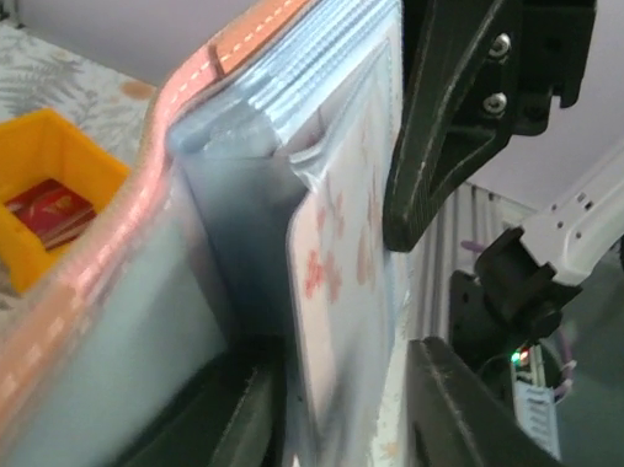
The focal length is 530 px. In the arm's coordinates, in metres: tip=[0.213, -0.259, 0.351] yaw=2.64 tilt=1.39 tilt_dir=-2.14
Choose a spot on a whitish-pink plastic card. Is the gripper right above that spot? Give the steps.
Whitish-pink plastic card: at (344, 285)
Where the gripper would land: (348, 365)
Gap right in the picture ≈ -0.006 m
Gap up in the picture ≈ 0.005 m
Picture right, in the arm's axes = (cos(yaw), sin(yaw)) = (cos(2.64), sin(2.64)) = (-0.877, 0.481)
Picture up, in the arm's axes = (-sin(yaw), cos(yaw)) = (-0.481, -0.877)
Move = gap right * picture right + gap up * picture up = -0.006 * (-0.877, 0.481) + 0.005 * (-0.481, -0.877) = (0.003, -0.007) m
New position = tip + move = (0.213, -0.259) + (0.003, -0.007) = (0.216, -0.266) m
Length of the move = sqrt(0.003^2 + (-0.007)^2) = 0.008 m
Lined up (within 0.02 m)? 0.008 < 0.02, so yes
